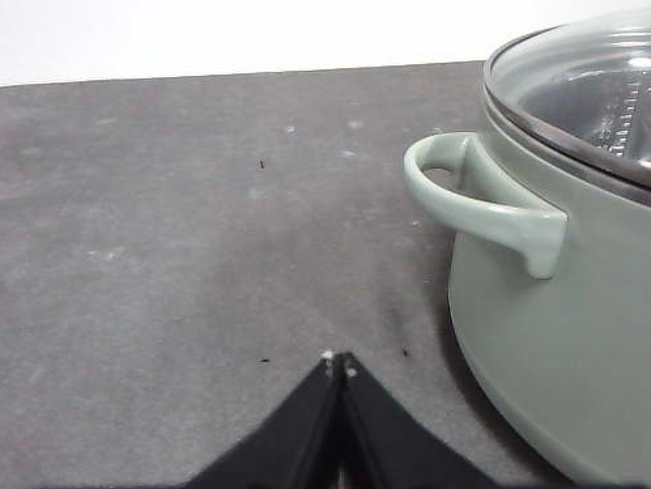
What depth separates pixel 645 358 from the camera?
17.4cm

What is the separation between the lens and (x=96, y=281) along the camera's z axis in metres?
0.363

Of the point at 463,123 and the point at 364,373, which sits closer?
the point at 364,373

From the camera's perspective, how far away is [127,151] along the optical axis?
53.2cm

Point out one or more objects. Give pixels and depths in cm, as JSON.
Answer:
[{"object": "pot", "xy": [604, 305], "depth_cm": 17.9}]

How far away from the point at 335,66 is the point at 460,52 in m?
0.156

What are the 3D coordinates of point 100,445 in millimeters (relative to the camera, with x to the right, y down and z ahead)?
(-97, 87, 259)

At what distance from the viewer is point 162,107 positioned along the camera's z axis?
623mm

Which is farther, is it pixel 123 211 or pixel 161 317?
pixel 123 211

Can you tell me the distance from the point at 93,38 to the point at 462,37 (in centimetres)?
43.1

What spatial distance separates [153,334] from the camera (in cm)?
31.9

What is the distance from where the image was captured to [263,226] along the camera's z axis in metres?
0.410

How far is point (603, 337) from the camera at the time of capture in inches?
7.21

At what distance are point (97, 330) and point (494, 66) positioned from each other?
24.1 centimetres

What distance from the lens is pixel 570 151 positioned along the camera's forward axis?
0.182 metres

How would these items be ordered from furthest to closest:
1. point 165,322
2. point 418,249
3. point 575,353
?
1. point 418,249
2. point 165,322
3. point 575,353

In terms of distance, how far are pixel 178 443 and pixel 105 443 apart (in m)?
0.032

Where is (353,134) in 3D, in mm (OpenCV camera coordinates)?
(26, -101, 543)
